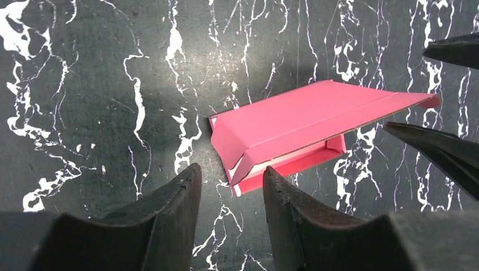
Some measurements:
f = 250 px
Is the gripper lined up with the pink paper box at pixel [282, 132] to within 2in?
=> yep
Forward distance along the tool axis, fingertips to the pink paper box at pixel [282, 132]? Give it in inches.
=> I'd say 1.0in.
